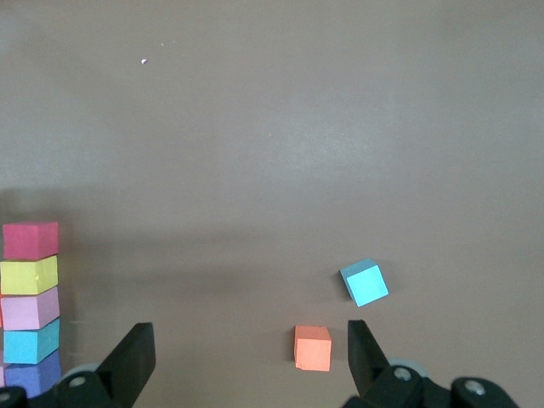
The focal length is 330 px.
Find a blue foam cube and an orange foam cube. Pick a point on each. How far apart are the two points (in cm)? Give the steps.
Blue foam cube: pixel (363, 278), depth ≈ 59.3 cm
Orange foam cube: pixel (312, 339), depth ≈ 60.2 cm
Gap in the image plane ≈ 14.6 cm
Depth gap = 60.2 - 59.3 = 0.9 cm
Straight-line distance = √(gap in the image plane² + depth gap²) = √(14.6² + 0.9²) = 14.6 cm
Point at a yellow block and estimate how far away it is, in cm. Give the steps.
Location: (23, 276)
Opposite edges: (27, 261), (30, 294)
Size in the image = √((30 - 27)² + (294 - 261)²) = 33 px
True size ≈ 6.0 cm
Depth = focal length · true size / size in the image = 330 · 6.0 / 33 = 60.0 cm
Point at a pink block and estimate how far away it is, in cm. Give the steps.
Location: (31, 240)
Opposite edges: (31, 222), (31, 259)
Size in the image = 259 - 222 = 37 px
True size ≈ 6.6 cm
Depth = focal length · true size / size in the image = 330 · 6.6 / 37 = 58.9 cm
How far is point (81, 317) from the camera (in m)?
0.641
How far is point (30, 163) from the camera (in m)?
0.616
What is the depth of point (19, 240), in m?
0.568
